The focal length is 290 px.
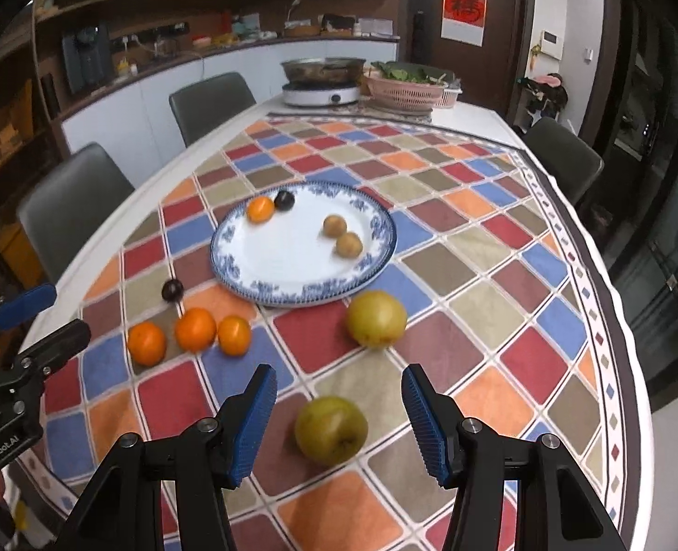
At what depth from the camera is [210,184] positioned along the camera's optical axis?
440mm

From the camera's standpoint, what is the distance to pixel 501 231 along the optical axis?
0.355 metres

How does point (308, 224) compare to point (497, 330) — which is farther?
point (308, 224)

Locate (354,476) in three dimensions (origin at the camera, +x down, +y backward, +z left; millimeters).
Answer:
(144, -167, -11)

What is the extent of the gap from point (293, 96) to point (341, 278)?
27.74 inches

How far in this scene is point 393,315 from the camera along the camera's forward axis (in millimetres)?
213

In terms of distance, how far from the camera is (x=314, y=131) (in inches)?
23.31

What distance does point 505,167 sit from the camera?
510mm

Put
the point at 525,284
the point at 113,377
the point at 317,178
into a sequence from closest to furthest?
the point at 113,377 < the point at 525,284 < the point at 317,178

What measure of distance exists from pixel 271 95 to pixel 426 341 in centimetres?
207.8

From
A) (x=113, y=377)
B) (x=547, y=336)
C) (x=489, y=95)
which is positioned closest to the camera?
(x=113, y=377)

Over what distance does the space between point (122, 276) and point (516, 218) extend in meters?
0.581

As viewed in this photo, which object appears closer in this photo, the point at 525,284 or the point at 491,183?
the point at 525,284

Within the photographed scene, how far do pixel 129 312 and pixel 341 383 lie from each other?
253mm

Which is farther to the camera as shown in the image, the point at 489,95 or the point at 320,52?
the point at 489,95

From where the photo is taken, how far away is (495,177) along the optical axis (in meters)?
0.472

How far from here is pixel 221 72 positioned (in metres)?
1.164

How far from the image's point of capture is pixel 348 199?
0.375m

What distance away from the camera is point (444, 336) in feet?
0.807

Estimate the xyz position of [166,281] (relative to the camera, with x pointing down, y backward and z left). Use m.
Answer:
(0.004, -0.265, 0.185)

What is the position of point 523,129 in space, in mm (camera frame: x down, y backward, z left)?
(-1122, -1600, -1376)

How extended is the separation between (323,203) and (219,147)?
14.46 inches

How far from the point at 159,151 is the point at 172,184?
0.781m
